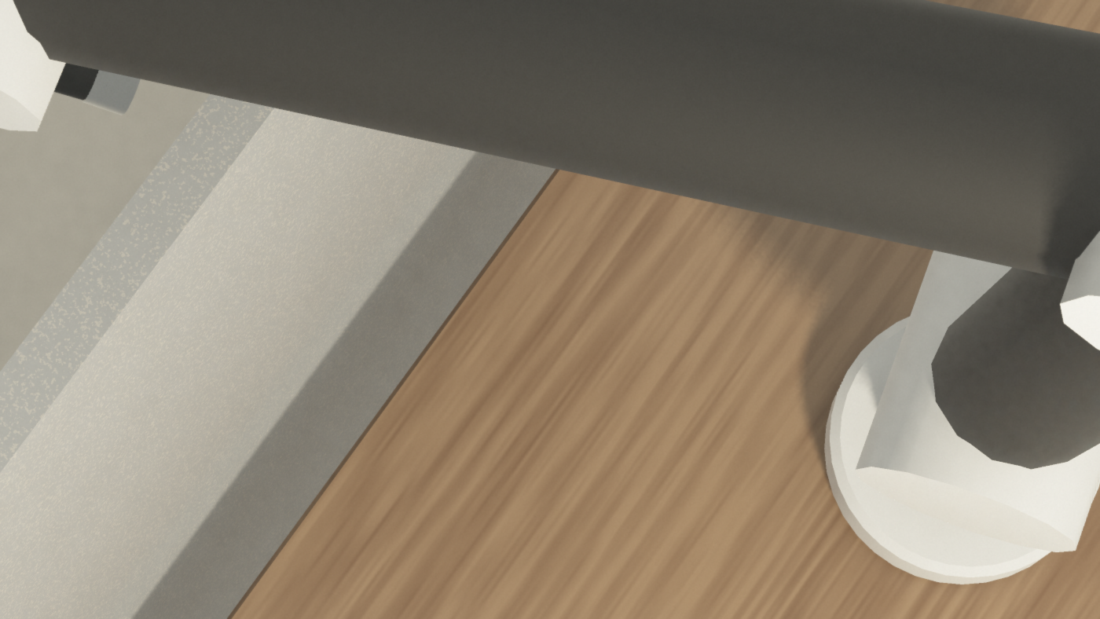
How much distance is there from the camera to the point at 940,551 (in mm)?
1276

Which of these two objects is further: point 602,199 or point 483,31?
point 602,199

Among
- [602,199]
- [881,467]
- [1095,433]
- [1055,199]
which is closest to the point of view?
[1055,199]

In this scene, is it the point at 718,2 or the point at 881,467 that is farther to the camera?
the point at 881,467

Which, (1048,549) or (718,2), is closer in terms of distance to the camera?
(718,2)

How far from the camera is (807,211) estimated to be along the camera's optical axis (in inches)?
33.19

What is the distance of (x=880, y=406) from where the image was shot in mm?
1171

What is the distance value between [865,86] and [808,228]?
1.706ft

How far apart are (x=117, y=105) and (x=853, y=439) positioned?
1.089 feet

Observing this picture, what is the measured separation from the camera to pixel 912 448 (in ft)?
3.735

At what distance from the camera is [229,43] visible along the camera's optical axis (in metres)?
0.881

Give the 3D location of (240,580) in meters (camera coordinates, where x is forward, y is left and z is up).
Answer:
(1.544, 0.154, -0.135)

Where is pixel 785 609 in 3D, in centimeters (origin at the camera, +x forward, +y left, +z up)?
(130.7, -9.9, -12.7)

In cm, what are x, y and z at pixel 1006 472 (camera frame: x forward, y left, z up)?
(112.7, -16.6, -5.9)

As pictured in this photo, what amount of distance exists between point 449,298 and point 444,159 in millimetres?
251

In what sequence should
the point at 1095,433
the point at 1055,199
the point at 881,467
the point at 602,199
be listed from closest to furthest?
the point at 1055,199, the point at 1095,433, the point at 881,467, the point at 602,199

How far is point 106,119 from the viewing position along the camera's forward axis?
224.2 centimetres

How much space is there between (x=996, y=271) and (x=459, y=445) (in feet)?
0.912

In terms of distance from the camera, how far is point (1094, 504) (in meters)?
1.314

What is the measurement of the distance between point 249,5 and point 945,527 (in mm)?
505

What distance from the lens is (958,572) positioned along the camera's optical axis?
4.189ft

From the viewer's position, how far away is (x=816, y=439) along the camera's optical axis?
1.321 metres

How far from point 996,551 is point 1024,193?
1.605 feet
